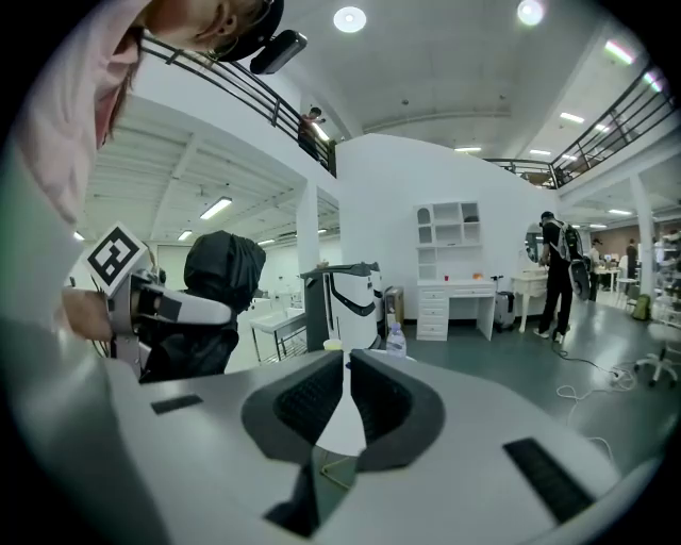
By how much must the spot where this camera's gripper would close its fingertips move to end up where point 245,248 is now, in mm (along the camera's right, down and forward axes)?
(-123, -82, 85)

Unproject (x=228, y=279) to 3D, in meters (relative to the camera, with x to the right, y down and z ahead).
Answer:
(-0.129, 0.010, 0.158)

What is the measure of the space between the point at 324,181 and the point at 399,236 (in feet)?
5.166

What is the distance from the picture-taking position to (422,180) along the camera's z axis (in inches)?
90.64

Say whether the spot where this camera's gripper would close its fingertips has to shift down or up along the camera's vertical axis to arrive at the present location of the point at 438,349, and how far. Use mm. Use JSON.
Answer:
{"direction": "down", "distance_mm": 893}

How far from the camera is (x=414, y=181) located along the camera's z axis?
236.3 centimetres

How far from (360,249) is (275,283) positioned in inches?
193.83

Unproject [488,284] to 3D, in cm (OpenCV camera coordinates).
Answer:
(173.6, 16.7, 154.7)

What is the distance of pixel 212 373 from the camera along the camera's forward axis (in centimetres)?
11.4

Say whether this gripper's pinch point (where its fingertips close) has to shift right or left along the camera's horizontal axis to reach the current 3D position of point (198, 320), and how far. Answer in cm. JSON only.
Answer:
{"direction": "left", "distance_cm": 12.7}

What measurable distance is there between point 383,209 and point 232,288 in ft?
9.220

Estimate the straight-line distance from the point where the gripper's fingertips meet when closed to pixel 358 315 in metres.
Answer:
1.395

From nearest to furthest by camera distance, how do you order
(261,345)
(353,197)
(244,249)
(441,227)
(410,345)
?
(244,249) < (410,345) < (441,227) < (261,345) < (353,197)

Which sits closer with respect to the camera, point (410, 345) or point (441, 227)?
point (410, 345)

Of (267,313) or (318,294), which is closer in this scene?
(318,294)

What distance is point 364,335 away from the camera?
1.471 meters

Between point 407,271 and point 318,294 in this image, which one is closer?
point 318,294

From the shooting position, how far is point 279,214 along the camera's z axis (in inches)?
159.09

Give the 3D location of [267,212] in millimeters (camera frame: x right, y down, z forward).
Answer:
(-1955, -1498, 3768)

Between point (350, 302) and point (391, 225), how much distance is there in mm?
1710

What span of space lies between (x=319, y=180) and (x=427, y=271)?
2.208 meters

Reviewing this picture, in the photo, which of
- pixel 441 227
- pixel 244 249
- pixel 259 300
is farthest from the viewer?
pixel 259 300

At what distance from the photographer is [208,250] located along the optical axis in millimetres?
156

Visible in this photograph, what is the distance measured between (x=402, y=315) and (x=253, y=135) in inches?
122.24

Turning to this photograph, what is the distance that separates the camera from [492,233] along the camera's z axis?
1.886 m

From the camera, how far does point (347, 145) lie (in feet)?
9.461

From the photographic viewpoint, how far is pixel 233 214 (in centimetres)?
356.0
